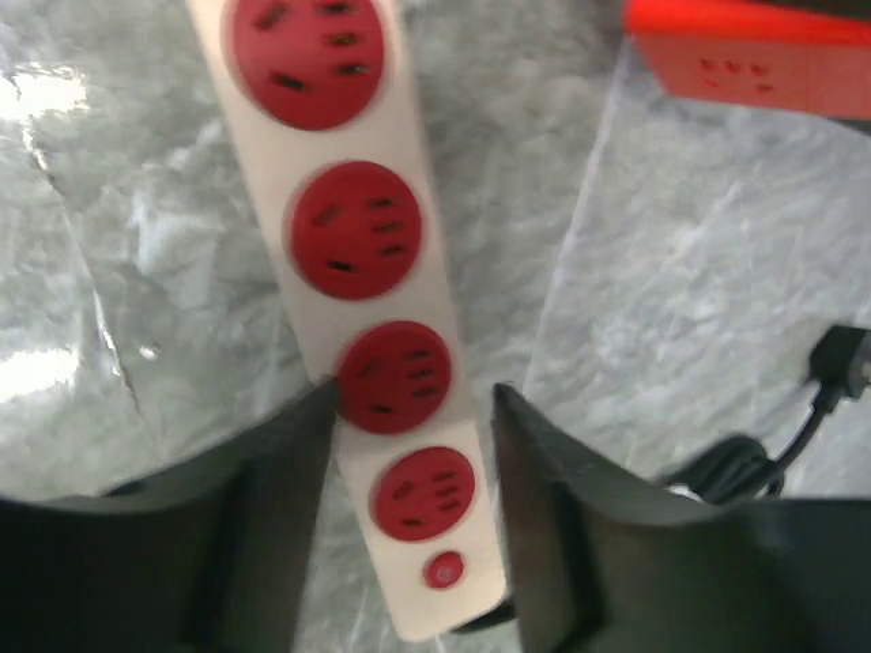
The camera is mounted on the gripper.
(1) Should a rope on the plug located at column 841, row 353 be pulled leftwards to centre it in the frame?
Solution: yes
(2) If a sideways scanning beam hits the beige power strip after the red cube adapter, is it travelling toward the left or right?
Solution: left
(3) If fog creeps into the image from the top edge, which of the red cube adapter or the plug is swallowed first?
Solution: the red cube adapter
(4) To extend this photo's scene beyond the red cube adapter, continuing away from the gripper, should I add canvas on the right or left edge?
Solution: right
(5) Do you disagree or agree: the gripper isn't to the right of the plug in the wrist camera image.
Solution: agree
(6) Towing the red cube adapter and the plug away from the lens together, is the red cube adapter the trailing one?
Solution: yes
